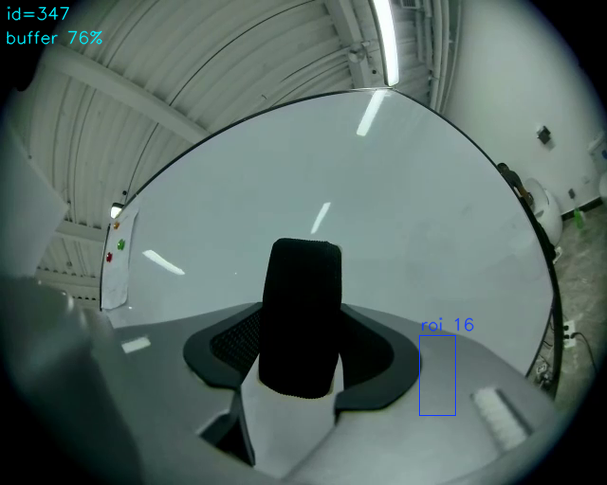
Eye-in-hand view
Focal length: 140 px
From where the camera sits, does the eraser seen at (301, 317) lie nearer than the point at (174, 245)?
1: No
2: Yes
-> 2
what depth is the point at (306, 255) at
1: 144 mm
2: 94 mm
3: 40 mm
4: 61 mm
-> 2
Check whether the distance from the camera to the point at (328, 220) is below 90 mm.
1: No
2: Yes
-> 1
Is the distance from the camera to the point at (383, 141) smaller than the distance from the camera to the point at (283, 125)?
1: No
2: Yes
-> 2
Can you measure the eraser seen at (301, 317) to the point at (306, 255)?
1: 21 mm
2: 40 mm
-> 2
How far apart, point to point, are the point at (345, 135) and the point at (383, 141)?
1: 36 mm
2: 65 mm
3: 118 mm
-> 2
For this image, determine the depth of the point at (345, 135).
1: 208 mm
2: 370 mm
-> 1
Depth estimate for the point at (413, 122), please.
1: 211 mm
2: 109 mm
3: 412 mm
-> 1
